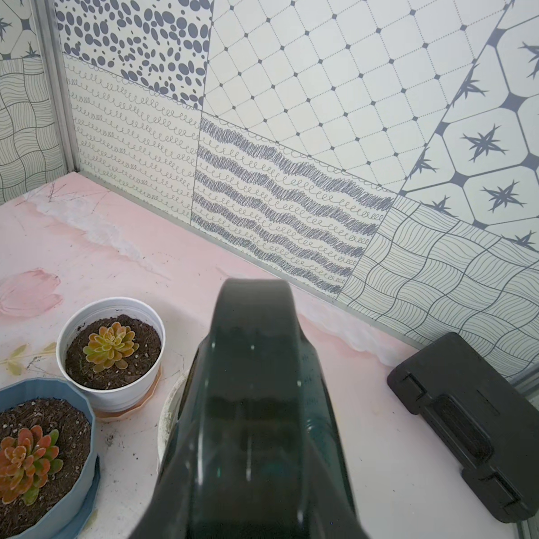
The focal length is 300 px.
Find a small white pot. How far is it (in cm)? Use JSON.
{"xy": [107, 399], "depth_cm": 36.2}
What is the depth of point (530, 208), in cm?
47.2
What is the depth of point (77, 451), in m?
0.327
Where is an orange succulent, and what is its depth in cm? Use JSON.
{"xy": [20, 468], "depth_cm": 29.3}
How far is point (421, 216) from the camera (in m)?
0.546
